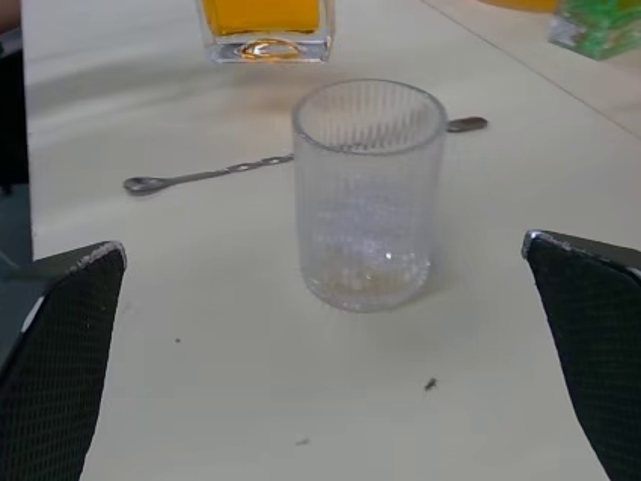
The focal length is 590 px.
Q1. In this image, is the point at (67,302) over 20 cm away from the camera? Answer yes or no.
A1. No.

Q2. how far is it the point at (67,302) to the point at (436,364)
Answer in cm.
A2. 22.3

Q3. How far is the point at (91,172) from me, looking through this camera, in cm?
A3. 38.6

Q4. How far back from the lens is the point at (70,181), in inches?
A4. 14.9

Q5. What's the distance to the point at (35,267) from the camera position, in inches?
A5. 3.1

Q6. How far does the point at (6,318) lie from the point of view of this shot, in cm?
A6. 6.5

